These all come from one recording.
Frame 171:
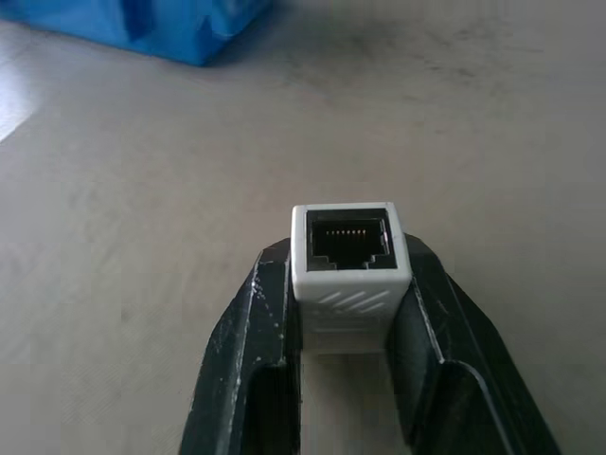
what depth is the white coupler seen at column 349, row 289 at 69 millimeters
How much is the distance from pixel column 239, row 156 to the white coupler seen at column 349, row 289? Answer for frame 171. 85 millimeters
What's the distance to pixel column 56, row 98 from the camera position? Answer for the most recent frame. 166 millimeters
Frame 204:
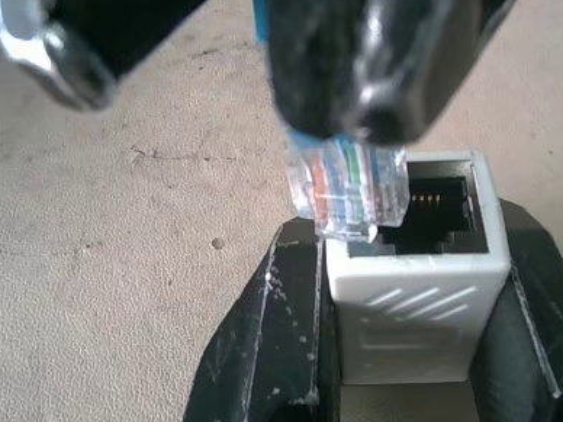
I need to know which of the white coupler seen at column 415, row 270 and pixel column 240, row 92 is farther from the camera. Pixel column 240, row 92
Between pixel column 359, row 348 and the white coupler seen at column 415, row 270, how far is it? 22 millimeters
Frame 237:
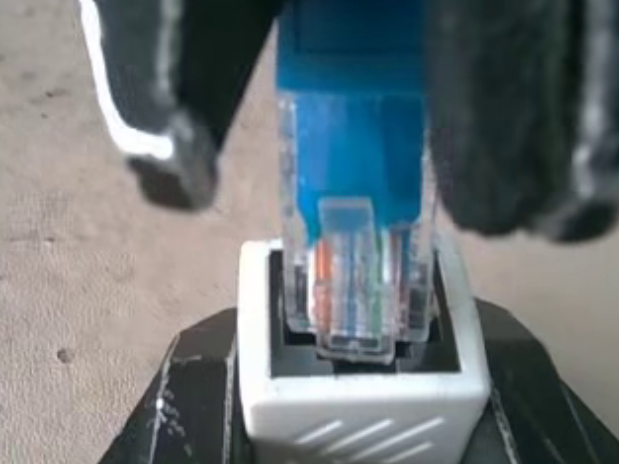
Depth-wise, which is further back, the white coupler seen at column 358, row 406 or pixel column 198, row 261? Pixel column 198, row 261
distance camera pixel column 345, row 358 70 millimeters
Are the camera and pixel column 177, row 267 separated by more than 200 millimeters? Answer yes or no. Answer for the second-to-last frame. No
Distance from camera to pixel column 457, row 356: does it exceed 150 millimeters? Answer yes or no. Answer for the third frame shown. No
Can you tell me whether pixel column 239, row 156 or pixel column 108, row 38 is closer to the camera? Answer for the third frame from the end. Pixel column 239, row 156
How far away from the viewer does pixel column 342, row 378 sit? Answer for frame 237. 68 millimeters
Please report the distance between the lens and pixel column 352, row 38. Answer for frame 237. 58 millimeters
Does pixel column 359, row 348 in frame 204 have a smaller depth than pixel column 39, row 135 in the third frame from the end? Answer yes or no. Yes
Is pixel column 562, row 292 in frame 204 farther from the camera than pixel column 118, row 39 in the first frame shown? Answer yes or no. No
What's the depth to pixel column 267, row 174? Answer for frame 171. 132 millimeters
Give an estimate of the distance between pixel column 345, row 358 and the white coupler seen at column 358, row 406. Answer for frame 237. 5 millimeters
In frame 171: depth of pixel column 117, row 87 169 millimeters
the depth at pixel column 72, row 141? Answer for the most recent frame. 127 millimeters
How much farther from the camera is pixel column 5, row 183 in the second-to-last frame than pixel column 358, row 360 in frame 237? 46 millimeters
